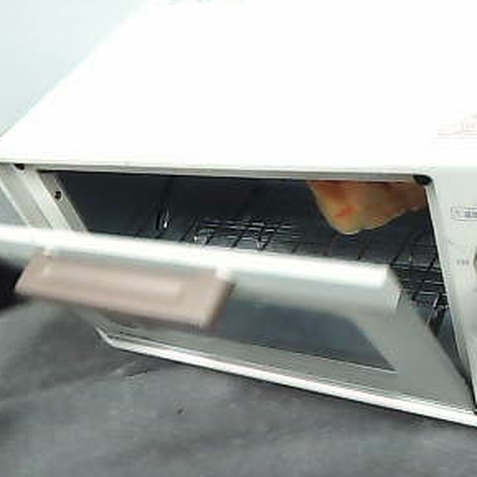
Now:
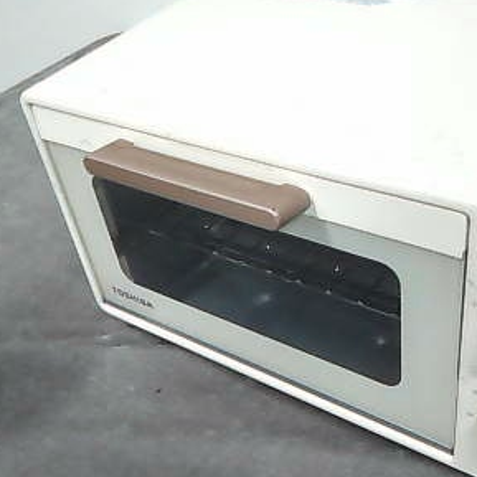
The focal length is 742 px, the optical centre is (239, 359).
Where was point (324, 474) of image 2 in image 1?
[355, 460]
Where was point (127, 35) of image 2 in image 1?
[72, 76]
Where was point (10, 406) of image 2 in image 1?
[41, 456]
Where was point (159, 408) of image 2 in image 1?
[183, 428]
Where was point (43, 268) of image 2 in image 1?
[49, 315]
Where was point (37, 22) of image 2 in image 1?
[0, 79]
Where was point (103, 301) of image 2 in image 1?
[108, 337]
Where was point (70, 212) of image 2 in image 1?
hidden
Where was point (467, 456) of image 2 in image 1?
out of view
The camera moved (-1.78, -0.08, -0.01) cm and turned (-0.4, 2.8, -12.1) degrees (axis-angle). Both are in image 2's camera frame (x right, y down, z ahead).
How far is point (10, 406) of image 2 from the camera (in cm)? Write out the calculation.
Same point in image 1: (41, 456)
Lens distortion: small
Corrected for the turn = (41, 456) rotated by (0.4, -2.8, 12.1) degrees = (-14, 404)
Shift in x = -14 - 10 = -24 px
Pixels from centre = -14 - 239 = -253 px
Depth = (focal length * move right - pixels from centre * move ahead) / shift = (742 * (-1.78) - (-253) * (-0.01)) / (-24) = (-1320.76 - 2.53) / (-24) = -1323.29 / (-24) = 55.1 cm
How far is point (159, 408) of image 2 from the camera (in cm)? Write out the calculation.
Same point in image 1: (183, 428)
Lens distortion: small
Corrected for the turn = (183, 428) rotated by (0.4, -2.8, 12.1) degrees = (134, 406)
Shift in x = 134 - 159 = -25 px
Pixels from centre = 134 - 239 = -105 px
Depth = (focal length * move right - pixels from centre * move ahead) / shift = (742 * (-1.78) - (-105) * (-0.01)) / (-25) = (-1320.76 - 1.05) / (-25) = -1321.81 / (-25) = 52.9 cm
